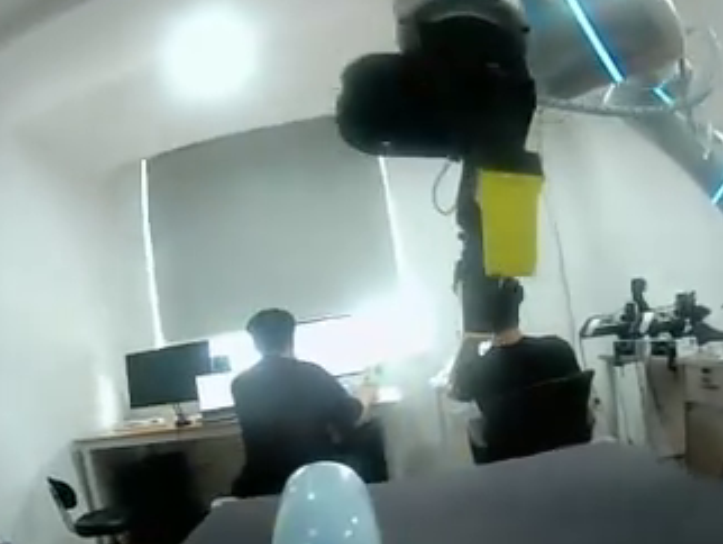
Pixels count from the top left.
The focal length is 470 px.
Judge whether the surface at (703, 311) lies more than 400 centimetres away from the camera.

No.

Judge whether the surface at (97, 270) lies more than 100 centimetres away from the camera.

Yes.

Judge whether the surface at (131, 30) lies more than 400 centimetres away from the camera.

No.

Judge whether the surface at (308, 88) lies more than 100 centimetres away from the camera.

Yes.

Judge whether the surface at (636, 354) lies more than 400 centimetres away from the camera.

No.

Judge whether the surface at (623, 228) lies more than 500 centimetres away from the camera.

No.

